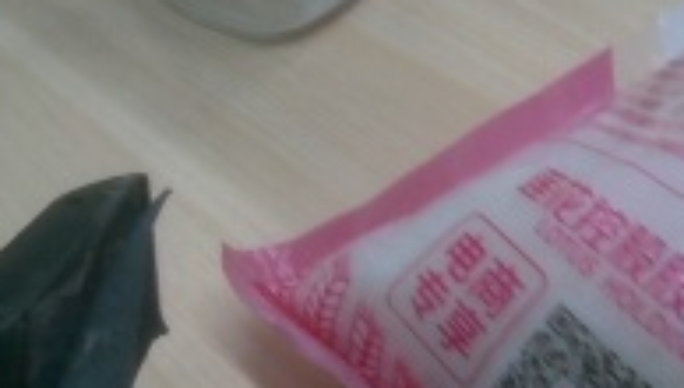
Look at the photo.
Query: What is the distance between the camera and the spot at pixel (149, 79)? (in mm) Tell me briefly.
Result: I'd estimate 231 mm.
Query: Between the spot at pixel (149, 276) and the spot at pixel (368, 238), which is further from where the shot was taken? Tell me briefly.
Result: The spot at pixel (368, 238) is the farther one.
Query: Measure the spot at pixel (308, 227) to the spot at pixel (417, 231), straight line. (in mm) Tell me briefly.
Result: I get 49 mm.
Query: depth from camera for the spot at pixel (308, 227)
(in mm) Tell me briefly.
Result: That's 193 mm.
